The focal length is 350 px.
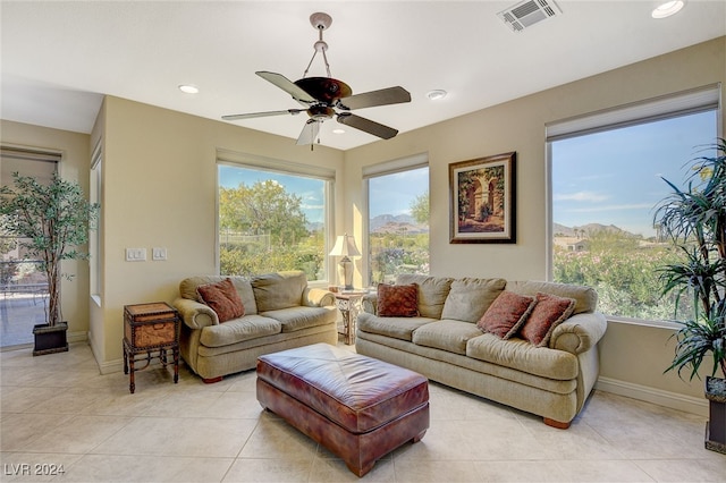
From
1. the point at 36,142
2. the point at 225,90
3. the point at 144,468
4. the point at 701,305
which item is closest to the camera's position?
the point at 144,468

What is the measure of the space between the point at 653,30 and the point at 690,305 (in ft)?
6.70

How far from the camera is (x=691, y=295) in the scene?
2.73m

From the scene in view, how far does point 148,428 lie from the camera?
8.03ft

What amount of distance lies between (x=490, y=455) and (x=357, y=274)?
3398 millimetres

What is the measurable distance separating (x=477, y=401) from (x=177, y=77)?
3.74 m

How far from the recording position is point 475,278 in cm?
380

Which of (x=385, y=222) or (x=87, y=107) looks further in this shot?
(x=385, y=222)

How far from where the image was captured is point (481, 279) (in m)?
3.64

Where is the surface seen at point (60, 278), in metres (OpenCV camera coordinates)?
(-3.75, 0.46, 4.39)

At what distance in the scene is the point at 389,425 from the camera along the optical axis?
2.05 metres

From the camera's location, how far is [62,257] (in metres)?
4.00

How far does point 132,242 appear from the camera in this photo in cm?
358

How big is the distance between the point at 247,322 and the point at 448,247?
7.82 ft

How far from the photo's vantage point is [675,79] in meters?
2.72

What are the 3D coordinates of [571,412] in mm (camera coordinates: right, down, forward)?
(1415, 1160, 2400)

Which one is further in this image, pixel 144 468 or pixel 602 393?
pixel 602 393

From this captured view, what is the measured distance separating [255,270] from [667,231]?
420 cm

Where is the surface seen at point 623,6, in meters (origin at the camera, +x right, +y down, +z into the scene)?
(1.61, -1.46, 2.18)

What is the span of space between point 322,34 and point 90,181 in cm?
396

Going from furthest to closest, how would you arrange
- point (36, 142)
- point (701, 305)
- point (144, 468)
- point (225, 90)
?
point (36, 142) > point (225, 90) > point (701, 305) > point (144, 468)

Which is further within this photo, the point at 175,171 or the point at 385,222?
the point at 385,222

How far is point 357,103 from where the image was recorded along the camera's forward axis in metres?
2.21
